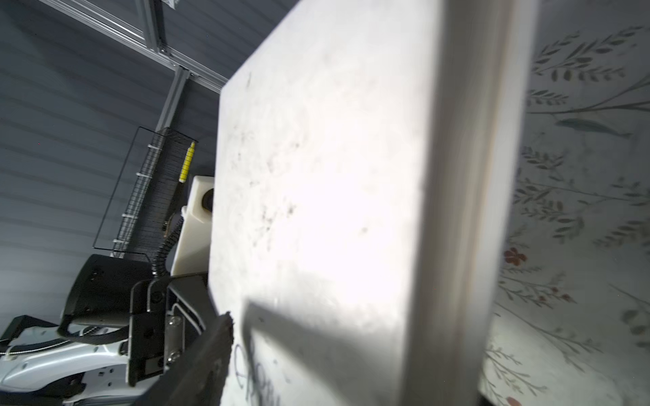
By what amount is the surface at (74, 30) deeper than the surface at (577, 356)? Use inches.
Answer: Approximately 19.0 inches.
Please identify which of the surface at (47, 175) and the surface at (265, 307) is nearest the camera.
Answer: The surface at (265, 307).
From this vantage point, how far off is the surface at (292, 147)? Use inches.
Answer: Approximately 2.6 inches.
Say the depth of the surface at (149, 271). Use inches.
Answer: Approximately 9.2 inches.
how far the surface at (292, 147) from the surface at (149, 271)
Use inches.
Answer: Approximately 9.8 inches.
